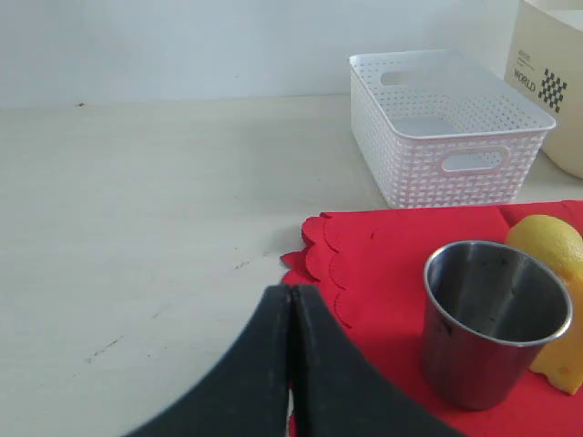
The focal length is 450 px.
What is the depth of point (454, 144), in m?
0.387
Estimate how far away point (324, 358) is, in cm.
8.1
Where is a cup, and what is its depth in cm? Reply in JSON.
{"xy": [492, 320], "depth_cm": 29.7}
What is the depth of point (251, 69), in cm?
64.4
